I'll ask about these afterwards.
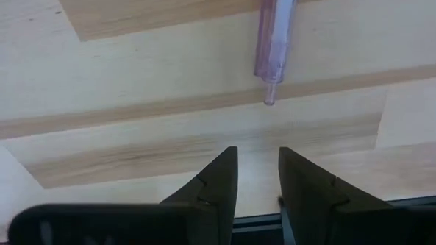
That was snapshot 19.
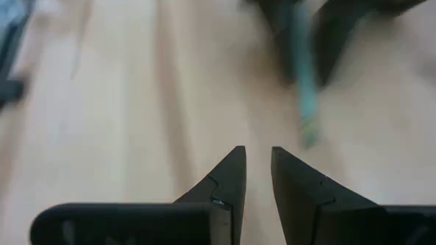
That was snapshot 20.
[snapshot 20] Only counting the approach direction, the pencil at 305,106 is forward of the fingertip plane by 2.6 inches.
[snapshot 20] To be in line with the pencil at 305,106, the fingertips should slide 1.5 inches right.
